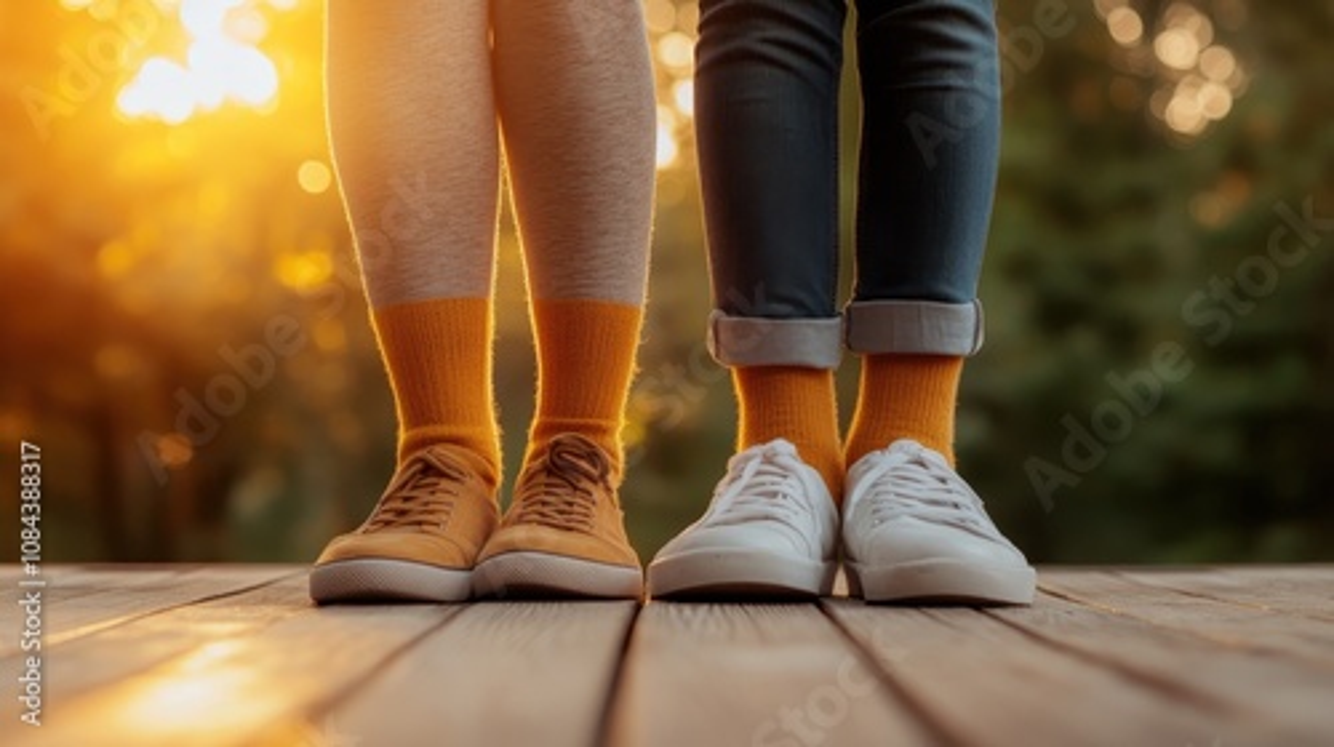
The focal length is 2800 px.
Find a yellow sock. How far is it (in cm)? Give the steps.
Location: (441, 377)
Edges: (420, 302), (492, 484)
Apparent size = sqrt((492 - 420)^2 + (484 - 302)^2) = 196 px
Actual size ≈ 12.6 cm
Distance = focal length * actual size / apparent size = 2800 * 12.6 / 196 = 180.0 cm
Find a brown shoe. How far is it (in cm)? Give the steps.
Location: (414, 534)
Edges: (316, 601), (484, 481)
Apparent size = sqrt((484 - 316)^2 + (601 - 481)^2) = 206 px
Actual size ≈ 12.9 cm
Distance = focal length * actual size / apparent size = 2800 * 12.9 / 206 = 175.3 cm
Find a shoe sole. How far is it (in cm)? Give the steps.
Location: (740, 574)
Edges: (649, 574), (833, 577)
Apparent size = sqrt((833 - 649)^2 + (577 - 574)^2) = 184 px
Actual size ≈ 11.2 cm
Distance = focal length * actual size / apparent size = 2800 * 11.2 / 184 = 170.4 cm
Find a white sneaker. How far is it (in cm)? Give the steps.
Location: (756, 532)
Edges: (649, 593), (828, 489)
Apparent size = sqrt((828 - 649)^2 + (593 - 489)^2) = 207 px
Actual size ≈ 12.8 cm
Distance = focal length * actual size / apparent size = 2800 * 12.8 / 207 = 173.1 cm
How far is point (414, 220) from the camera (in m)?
1.767
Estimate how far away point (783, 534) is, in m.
1.720
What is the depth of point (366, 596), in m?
1.715
